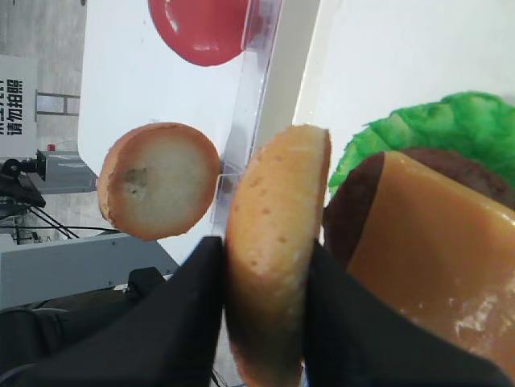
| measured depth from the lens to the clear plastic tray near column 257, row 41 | 10.2 inches. |
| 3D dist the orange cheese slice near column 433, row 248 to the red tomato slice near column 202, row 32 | 7.9 inches. |
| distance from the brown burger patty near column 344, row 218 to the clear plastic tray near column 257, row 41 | 5.5 inches. |
